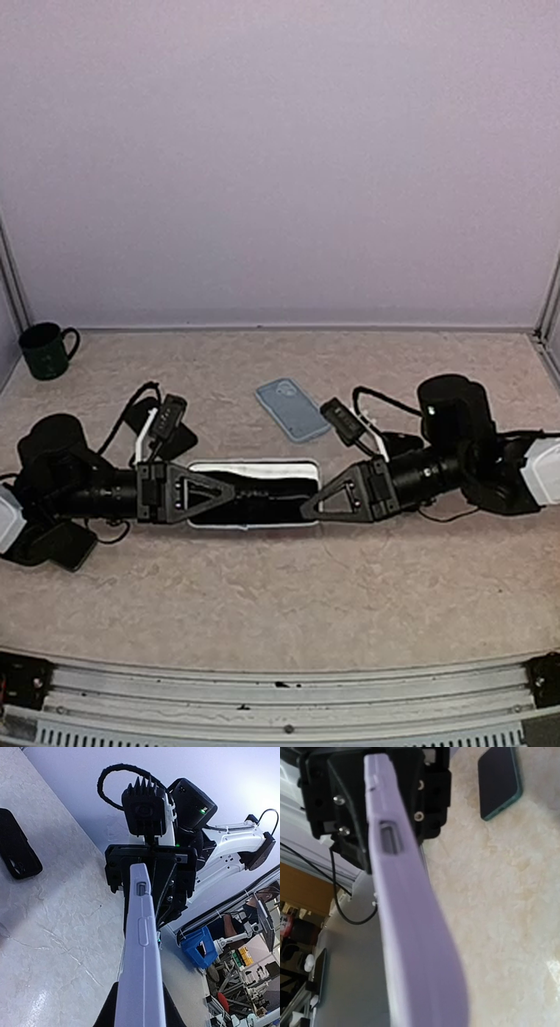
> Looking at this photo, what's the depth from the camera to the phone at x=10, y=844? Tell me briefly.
Depth: 11.7 inches.
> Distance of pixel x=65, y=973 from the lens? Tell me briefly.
10.6 inches, roughly.
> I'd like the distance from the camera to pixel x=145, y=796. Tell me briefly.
Roughly 5.9 inches from the viewpoint.
